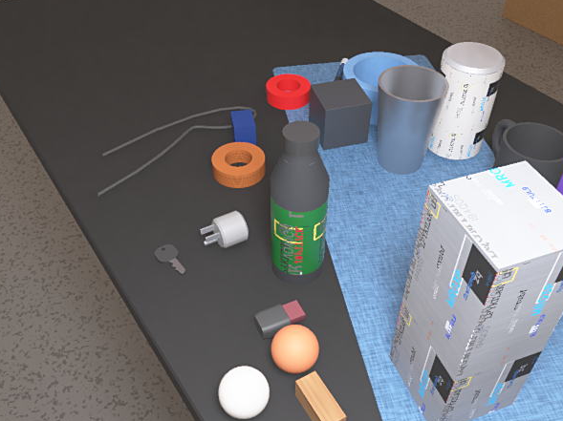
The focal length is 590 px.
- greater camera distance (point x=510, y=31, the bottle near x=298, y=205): Point x=510, y=31
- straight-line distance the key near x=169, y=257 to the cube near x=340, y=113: 26.0 cm
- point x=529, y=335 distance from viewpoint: 39.1 cm
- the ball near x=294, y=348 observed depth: 46.6 cm
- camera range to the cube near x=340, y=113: 68.2 cm
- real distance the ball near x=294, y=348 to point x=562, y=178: 35.9 cm
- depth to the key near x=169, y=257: 58.2 cm
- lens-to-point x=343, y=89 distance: 70.5 cm
